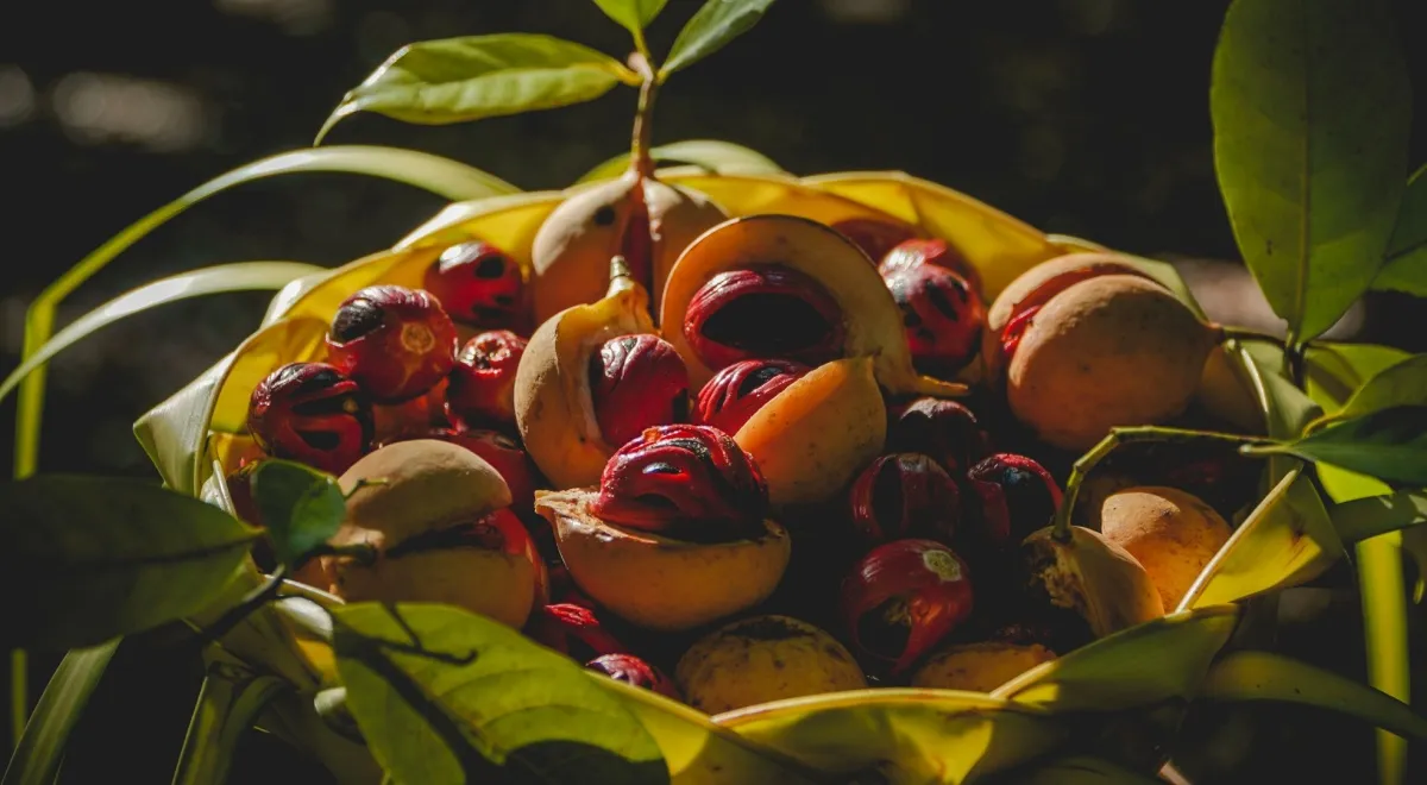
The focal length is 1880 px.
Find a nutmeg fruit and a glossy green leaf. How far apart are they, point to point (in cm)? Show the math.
Nutmeg fruit: at (1093, 350), depth: about 52.3 cm
Glossy green leaf: at (481, 79), depth: about 54.4 cm
Gap across the image: about 19.0 cm
Depth gap = 54.4 - 52.3 = 2.1 cm
Distance = sqrt(gap across the image^2 + depth gap^2) = sqrt(19.0^2 + 2.1^2) = 19.1 cm
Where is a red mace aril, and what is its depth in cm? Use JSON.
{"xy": [683, 484], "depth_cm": 46.0}
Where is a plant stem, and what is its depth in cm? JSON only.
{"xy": [1133, 437], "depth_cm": 45.4}
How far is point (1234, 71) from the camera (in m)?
0.501
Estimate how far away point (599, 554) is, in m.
0.463
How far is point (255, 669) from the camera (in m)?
0.431
